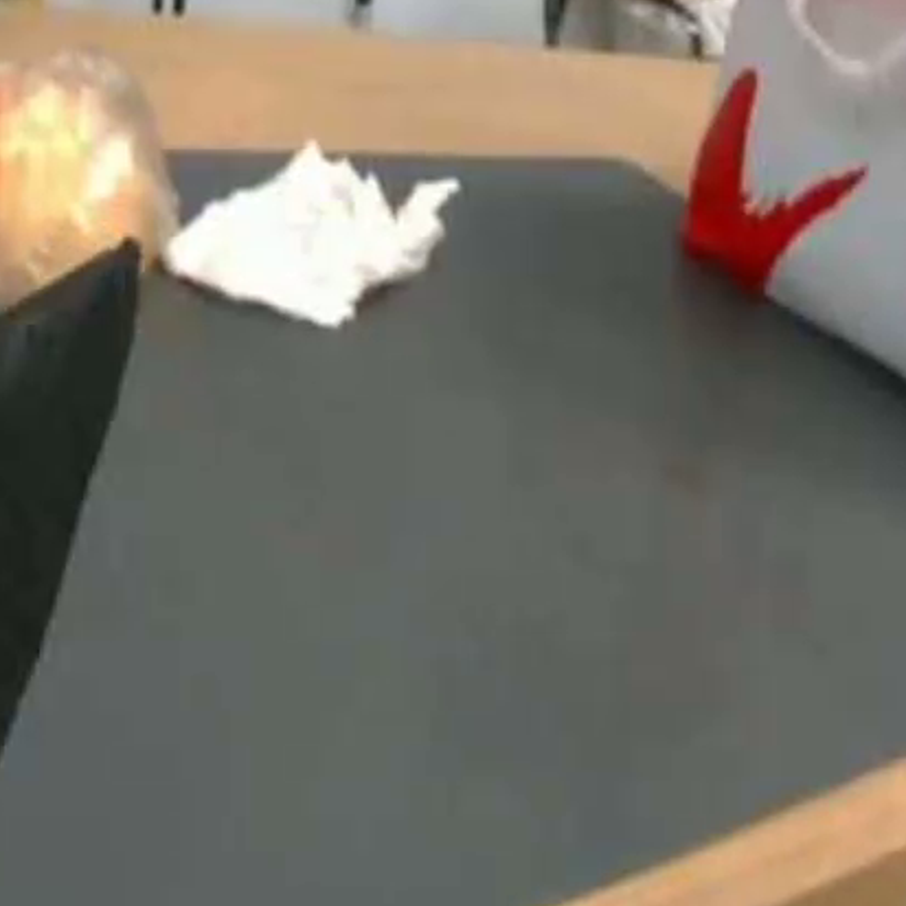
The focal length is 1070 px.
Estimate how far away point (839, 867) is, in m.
0.256
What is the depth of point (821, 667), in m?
0.312
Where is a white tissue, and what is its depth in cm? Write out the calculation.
Position in the image: (297, 244)
Endpoints: (209, 206), (427, 263)
Size in pixels = √((427 − 209)² + (263 − 206)²) = 225 px
Physical size ≈ 9.7 cm
Depth = focal length × physical size ÷ size in pixels = 1070 × 9.7 ÷ 225 = 46.1 cm
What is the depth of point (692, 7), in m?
2.129
